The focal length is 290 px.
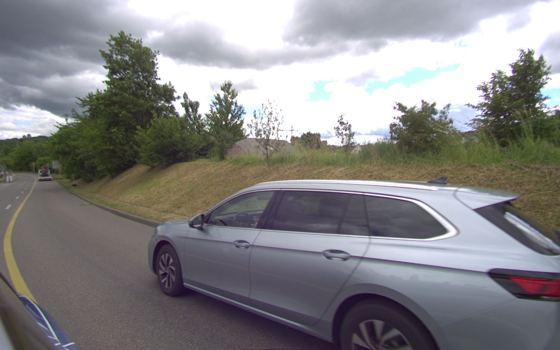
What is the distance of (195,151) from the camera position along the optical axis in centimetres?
2207

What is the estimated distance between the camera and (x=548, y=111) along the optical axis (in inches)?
318

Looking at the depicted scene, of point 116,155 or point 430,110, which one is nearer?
point 430,110

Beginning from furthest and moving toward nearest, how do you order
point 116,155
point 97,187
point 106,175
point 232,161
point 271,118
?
point 106,175, point 97,187, point 116,155, point 232,161, point 271,118

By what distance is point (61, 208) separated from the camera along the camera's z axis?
15.3m

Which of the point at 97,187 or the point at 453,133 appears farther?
the point at 97,187

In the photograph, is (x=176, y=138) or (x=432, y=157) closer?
(x=432, y=157)

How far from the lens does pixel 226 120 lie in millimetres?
18769

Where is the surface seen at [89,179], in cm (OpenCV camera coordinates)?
(-2230, 68, 3476)

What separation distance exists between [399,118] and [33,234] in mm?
11176

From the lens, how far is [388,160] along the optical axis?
8484mm

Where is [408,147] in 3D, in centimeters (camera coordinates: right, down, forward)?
(413, -81, 903)

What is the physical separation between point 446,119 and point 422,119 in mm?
655

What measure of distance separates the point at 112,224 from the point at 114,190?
48.8ft

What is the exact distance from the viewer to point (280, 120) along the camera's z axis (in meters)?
11.8

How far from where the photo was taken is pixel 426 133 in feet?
27.8

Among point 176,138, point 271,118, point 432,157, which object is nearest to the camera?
point 432,157

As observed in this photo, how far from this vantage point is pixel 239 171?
43.7 ft

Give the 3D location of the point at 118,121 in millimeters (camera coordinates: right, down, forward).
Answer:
(-14880, -4844, 27622)

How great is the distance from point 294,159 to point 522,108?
7302mm

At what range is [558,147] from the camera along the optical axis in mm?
6385

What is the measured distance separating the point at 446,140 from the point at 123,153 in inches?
1023

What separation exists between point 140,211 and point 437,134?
11343 millimetres
